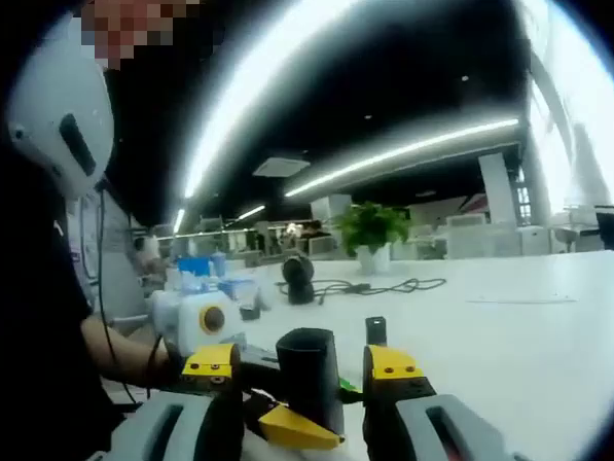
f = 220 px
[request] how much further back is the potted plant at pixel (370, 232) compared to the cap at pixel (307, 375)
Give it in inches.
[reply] 29.7 inches
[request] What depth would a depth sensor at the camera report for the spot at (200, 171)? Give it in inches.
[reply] 145.4 inches
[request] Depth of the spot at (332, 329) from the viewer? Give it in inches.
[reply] 15.4 inches
